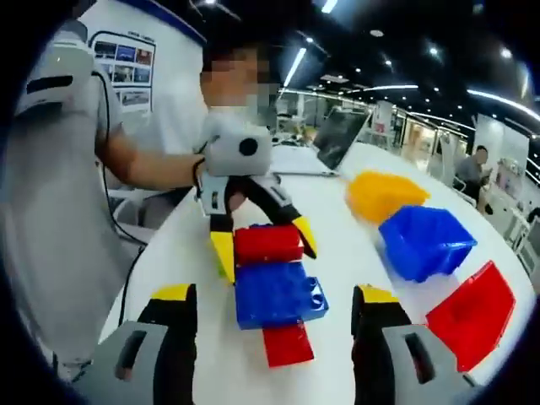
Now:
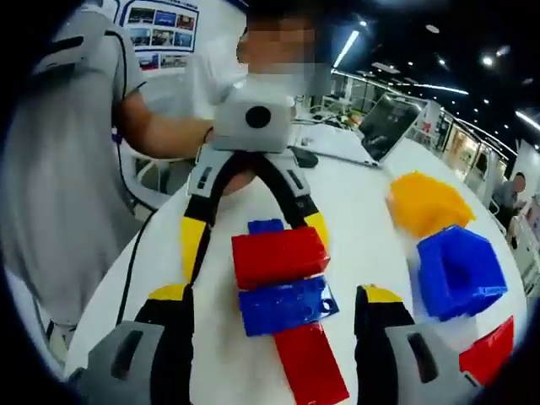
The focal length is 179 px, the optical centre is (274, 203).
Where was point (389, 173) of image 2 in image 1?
[345, 177]
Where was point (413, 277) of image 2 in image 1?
[382, 256]
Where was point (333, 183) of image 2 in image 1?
[297, 195]
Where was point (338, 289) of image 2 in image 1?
[320, 273]
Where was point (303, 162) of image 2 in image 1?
hidden
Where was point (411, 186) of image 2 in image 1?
[365, 183]
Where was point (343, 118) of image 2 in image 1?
[298, 136]
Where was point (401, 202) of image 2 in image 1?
[358, 199]
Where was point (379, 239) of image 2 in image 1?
[345, 231]
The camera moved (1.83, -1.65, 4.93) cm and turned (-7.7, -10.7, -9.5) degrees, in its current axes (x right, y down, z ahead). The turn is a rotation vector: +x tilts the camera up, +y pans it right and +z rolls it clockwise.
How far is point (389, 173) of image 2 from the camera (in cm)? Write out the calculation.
Match in image 1: (345, 177)
Lens distortion: too large to triangulate
Depth ≈ 42.5 cm
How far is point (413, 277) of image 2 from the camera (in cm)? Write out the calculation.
Match in image 1: (382, 256)
Lens distortion: too large to triangulate
Depth ≈ 17.4 cm
